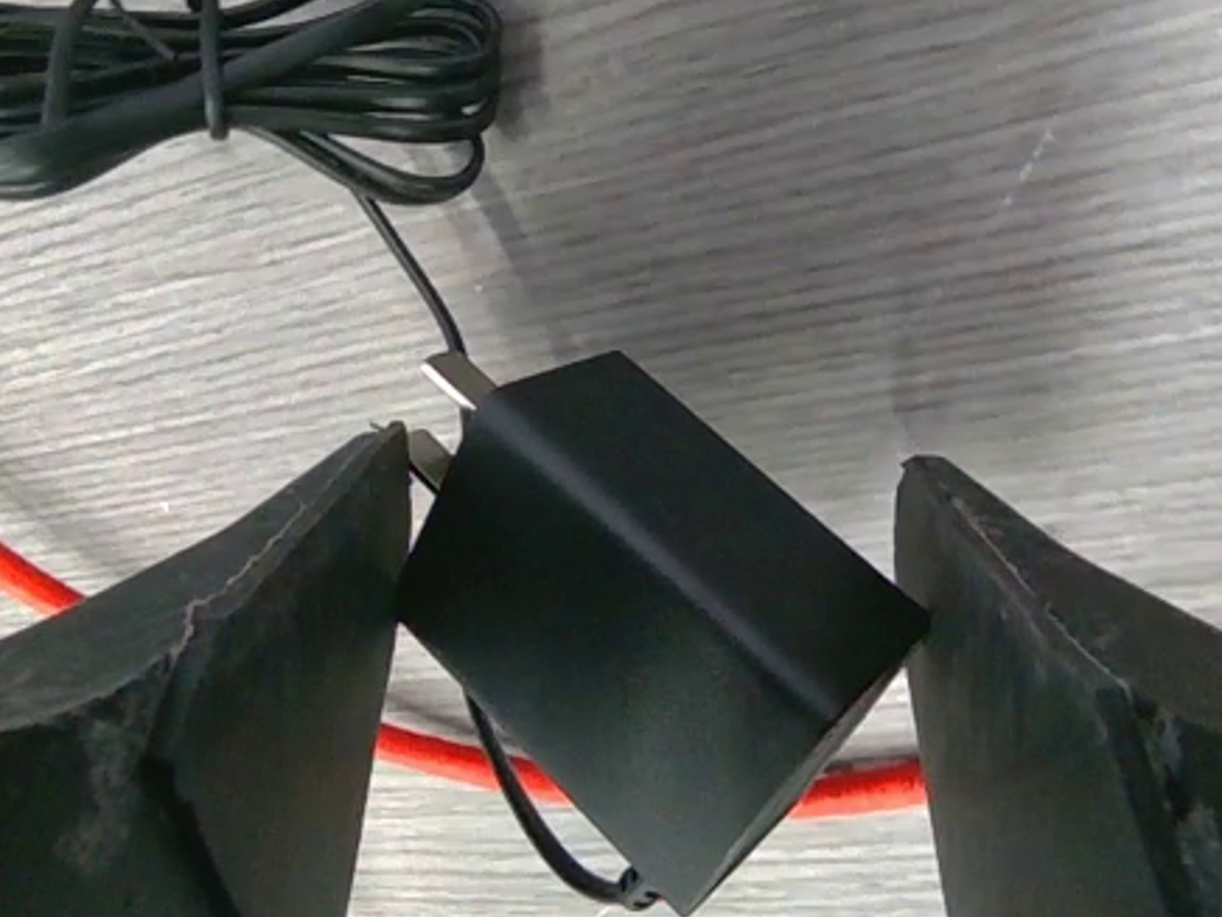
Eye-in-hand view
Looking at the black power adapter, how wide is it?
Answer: Best guess: 47 mm.
